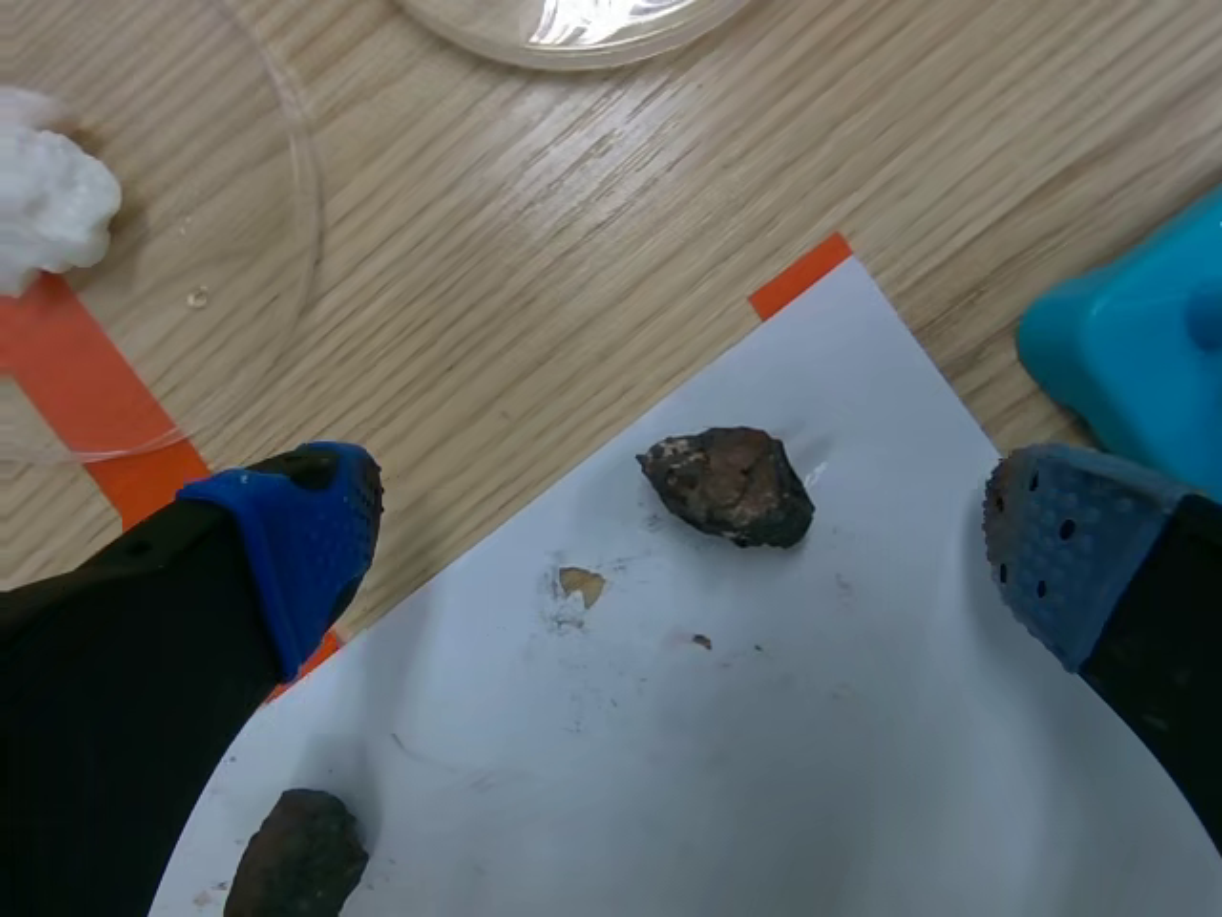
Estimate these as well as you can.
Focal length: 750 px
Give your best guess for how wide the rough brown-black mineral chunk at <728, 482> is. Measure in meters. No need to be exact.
0.02 m.
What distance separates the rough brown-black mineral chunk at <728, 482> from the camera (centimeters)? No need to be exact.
11 cm.
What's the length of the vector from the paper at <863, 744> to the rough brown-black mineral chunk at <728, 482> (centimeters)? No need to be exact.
6 cm.
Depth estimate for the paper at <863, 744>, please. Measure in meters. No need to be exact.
0.13 m.
